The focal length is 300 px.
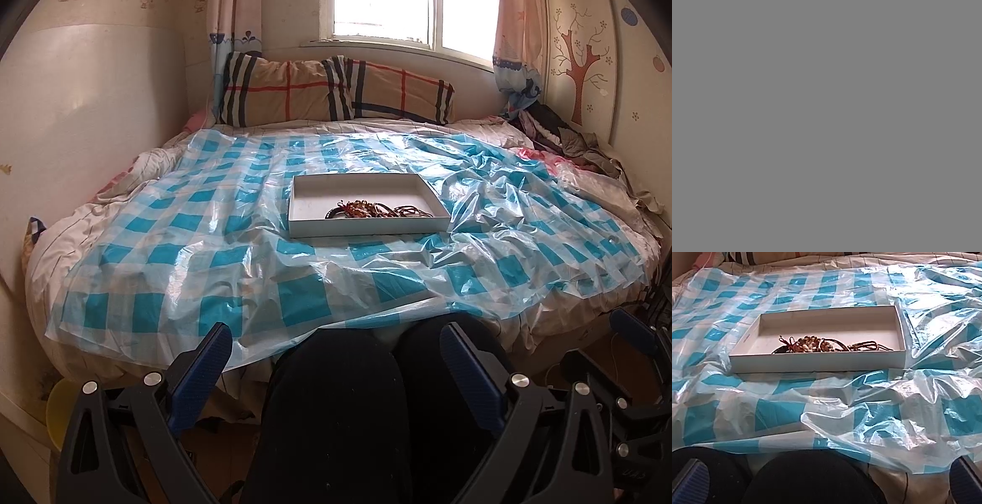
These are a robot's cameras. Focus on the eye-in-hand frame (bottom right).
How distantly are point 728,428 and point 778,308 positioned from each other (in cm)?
50.2

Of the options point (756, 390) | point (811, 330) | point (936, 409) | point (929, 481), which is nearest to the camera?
point (929, 481)

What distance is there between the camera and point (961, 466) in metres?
0.101

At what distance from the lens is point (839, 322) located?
61.7 cm

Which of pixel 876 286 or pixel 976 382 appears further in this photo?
pixel 876 286

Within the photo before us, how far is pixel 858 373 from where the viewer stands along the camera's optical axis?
46.0 centimetres

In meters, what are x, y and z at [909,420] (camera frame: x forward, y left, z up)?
(0.328, -0.093, -0.048)

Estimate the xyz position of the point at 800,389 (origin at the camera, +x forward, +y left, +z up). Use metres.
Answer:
(0.402, 0.036, -0.015)

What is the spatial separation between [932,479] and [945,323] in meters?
0.358

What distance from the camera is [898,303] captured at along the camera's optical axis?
660 millimetres

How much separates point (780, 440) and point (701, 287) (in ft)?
3.037

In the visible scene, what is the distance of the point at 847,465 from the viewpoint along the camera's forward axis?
26.4 centimetres

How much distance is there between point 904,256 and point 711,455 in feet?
3.410

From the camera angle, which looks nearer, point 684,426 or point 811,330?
point 684,426

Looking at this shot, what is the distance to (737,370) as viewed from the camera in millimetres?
498

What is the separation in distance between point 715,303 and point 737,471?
73.5 cm

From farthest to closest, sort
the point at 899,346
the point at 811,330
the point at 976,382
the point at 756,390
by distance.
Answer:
the point at 811,330 > the point at 899,346 > the point at 756,390 > the point at 976,382

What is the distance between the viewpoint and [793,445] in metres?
0.284

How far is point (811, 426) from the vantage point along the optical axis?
0.301m

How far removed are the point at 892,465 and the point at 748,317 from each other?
55.7 cm

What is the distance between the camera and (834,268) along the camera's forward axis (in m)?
1.091

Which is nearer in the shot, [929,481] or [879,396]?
[929,481]

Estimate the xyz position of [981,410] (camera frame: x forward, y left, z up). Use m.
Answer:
(0.326, -0.188, -0.040)
